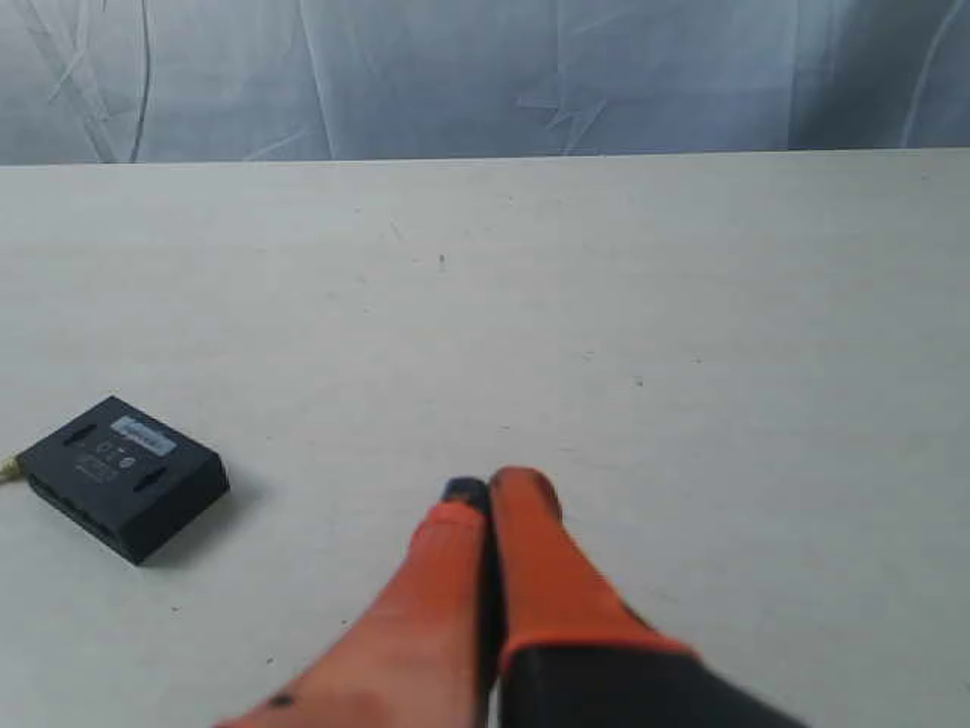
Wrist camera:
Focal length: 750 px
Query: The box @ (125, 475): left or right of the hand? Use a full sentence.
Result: The box @ (125, 475) is positioned to the gripper's left.
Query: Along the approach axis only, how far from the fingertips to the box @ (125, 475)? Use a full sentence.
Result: The axial distance from the jaws to the box @ (125, 475) is 197 millimetres.
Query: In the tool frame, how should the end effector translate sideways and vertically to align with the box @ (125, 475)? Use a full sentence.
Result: To line the gripper up with the box @ (125, 475) in its own frame, it should move 161 millimetres left and 106 millimetres down.
